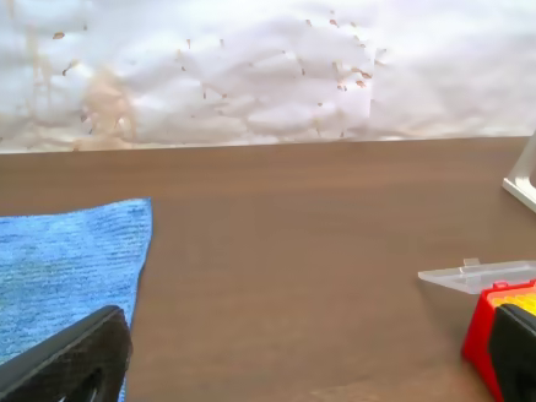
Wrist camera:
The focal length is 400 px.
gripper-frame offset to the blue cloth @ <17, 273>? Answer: Left: 0.260 m / down: 0.151 m / forward: 0.186 m
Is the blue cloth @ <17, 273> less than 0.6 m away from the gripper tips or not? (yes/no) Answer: Yes
